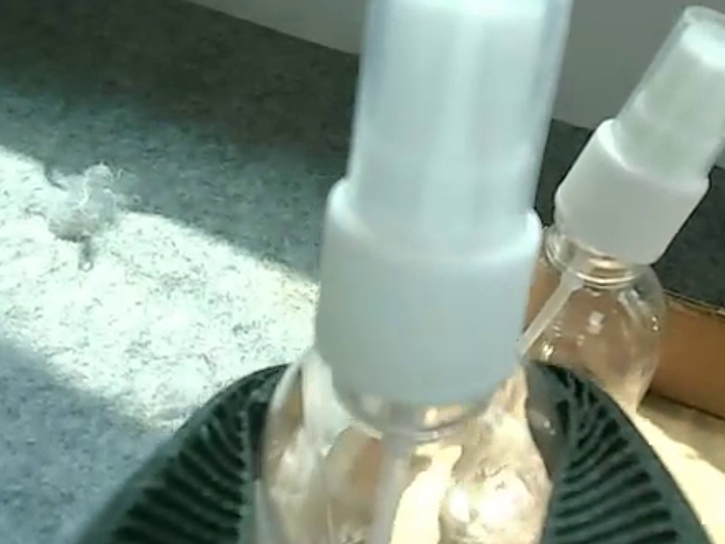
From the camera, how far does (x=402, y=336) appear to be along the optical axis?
0.295 feet

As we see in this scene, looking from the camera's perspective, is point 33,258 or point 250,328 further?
point 33,258

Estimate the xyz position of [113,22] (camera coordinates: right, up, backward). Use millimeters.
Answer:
(-131, 132, -401)

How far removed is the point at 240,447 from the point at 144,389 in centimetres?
15.1

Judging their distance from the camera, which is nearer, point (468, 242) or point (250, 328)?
point (468, 242)

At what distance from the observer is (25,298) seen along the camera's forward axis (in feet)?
0.873

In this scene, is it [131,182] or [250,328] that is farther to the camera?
[131,182]

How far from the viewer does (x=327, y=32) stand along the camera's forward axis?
0.389 meters

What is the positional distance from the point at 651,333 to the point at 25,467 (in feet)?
0.573

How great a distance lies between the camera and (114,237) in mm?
288

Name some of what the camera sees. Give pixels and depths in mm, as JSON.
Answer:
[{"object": "gripped bottle", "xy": [316, 472], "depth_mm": 101}]

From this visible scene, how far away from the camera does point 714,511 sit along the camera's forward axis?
0.212 m

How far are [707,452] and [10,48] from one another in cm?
35.7

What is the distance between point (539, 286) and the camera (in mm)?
153

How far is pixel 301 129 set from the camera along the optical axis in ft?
1.115

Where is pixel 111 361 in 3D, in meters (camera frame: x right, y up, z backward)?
(-0.080, -0.028, -0.248)

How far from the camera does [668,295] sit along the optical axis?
219mm
